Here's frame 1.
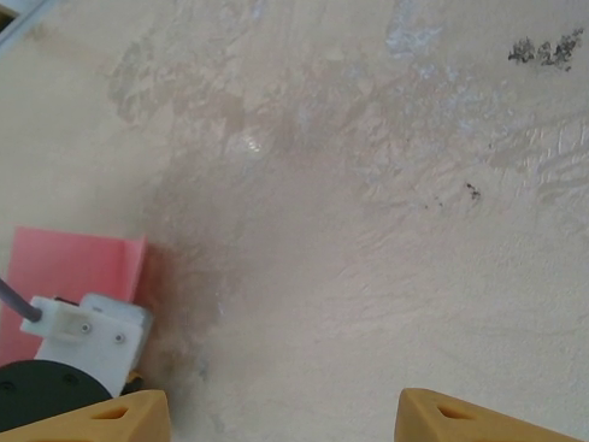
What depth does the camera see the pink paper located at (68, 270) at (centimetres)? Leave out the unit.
35.0

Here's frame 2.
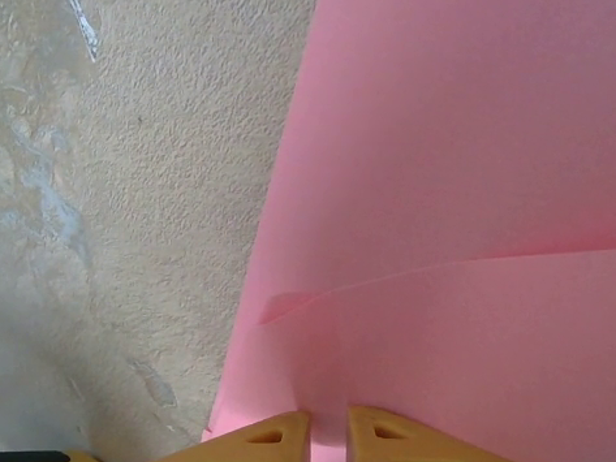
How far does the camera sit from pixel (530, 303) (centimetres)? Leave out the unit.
6.4

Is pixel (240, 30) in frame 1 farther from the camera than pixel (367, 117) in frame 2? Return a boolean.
true

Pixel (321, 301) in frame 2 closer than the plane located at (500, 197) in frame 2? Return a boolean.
false

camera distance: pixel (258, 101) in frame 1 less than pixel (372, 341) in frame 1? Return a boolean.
false

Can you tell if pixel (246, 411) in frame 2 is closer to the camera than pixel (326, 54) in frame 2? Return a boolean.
false

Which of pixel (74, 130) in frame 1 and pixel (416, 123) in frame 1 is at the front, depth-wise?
pixel (416, 123) in frame 1

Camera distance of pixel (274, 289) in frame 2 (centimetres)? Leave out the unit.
8.7

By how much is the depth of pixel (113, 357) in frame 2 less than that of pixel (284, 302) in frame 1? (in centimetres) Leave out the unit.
17.6

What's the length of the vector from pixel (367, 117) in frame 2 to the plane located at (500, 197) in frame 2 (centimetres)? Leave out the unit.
2.0

